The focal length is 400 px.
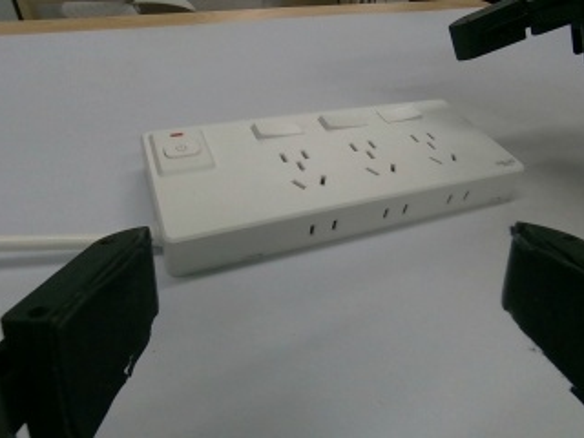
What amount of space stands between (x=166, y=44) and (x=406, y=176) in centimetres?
26.6

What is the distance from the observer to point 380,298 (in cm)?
19.1

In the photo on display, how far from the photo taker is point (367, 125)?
0.253 metres

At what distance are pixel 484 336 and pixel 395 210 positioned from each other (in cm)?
7.6

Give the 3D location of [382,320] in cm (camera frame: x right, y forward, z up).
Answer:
(4.1, 18.2, -4.7)

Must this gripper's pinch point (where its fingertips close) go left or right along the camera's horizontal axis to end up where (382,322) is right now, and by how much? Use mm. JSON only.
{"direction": "right", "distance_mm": 33}

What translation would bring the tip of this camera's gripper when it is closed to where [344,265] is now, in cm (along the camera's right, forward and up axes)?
(1.8, 8.9, -1.6)

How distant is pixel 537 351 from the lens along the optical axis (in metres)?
0.180

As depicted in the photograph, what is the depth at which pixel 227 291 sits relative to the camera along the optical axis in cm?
18.3

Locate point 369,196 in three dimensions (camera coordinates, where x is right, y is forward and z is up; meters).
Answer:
(0.040, 0.205, 0.012)

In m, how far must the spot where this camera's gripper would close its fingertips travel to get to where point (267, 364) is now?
0.072

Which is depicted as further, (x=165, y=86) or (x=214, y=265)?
(x=165, y=86)

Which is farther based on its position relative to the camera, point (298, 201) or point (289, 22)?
point (289, 22)

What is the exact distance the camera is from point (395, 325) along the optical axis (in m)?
0.181

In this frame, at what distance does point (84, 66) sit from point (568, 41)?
0.560m

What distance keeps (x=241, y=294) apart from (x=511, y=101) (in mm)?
318

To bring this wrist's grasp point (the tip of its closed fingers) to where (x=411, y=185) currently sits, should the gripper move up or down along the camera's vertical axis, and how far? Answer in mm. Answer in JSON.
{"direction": "up", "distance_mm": 26}

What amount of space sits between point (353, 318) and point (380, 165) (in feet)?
0.298

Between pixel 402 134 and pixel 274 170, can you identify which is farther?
pixel 402 134

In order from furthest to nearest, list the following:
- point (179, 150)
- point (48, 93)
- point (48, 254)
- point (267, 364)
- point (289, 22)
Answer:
1. point (289, 22)
2. point (48, 93)
3. point (179, 150)
4. point (48, 254)
5. point (267, 364)

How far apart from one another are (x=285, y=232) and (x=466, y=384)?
102 millimetres

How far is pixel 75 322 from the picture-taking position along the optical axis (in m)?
0.060

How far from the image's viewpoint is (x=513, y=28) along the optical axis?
0.241m

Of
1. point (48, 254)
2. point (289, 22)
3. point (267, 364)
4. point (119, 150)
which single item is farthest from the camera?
point (289, 22)

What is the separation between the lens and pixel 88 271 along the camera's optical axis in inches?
2.72

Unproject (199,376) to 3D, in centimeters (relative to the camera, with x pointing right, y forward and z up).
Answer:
(-3.6, 15.4, -6.2)

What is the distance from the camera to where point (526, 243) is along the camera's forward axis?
8.4cm
